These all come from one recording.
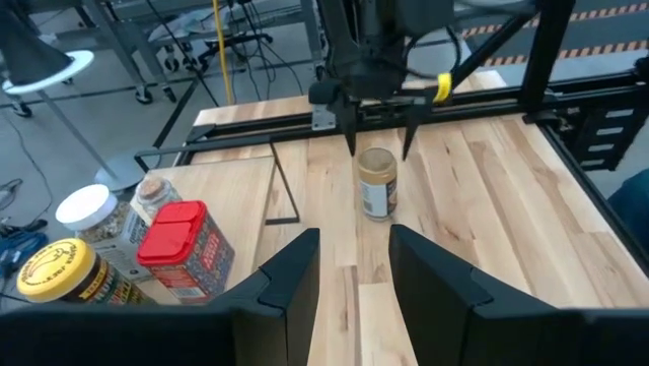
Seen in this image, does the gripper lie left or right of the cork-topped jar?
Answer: right
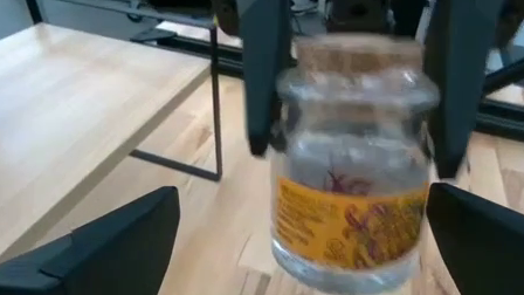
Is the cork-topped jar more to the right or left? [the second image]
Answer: right
